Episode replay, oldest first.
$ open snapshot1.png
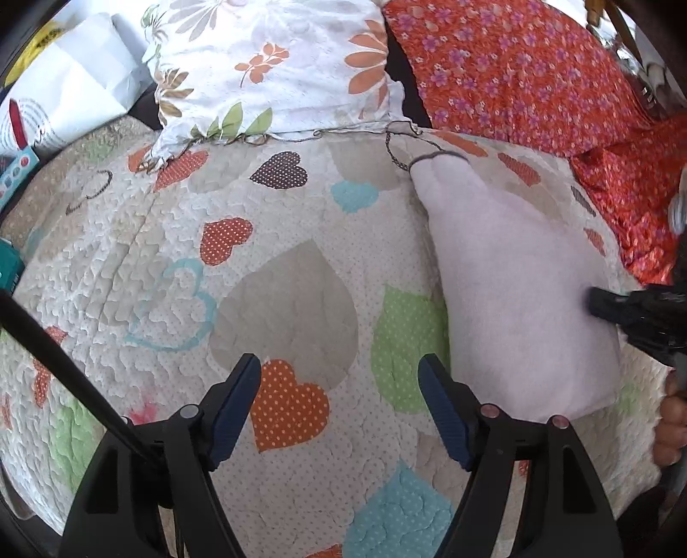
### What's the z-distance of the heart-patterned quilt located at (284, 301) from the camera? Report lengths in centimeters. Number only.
20.0

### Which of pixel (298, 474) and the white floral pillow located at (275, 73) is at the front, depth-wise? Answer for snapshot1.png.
pixel (298, 474)

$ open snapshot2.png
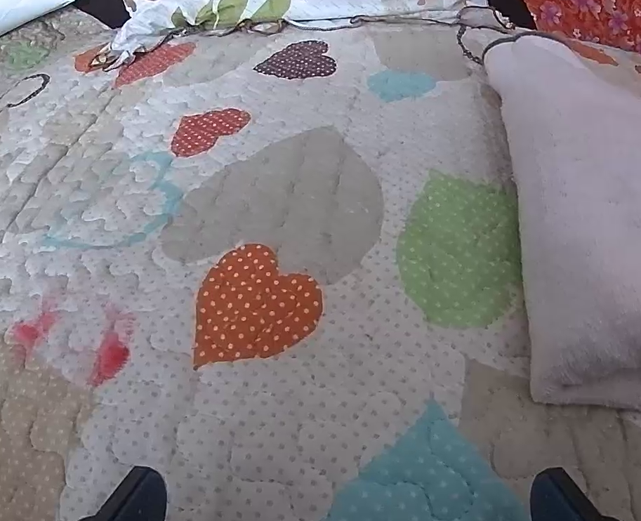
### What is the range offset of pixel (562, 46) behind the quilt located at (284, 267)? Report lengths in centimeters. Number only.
7.6

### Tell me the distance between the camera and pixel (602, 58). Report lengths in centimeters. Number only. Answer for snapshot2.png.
36.1

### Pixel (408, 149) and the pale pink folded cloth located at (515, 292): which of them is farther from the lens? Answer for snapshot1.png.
pixel (408, 149)

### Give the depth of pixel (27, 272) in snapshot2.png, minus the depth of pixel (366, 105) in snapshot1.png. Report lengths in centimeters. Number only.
-13.0

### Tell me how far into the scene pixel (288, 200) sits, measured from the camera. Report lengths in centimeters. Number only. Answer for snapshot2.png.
21.9

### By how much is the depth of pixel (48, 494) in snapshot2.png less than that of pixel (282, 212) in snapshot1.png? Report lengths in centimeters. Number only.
14.4

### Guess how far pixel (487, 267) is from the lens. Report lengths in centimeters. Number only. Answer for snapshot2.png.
17.3

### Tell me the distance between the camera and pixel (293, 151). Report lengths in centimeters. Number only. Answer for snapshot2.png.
25.2

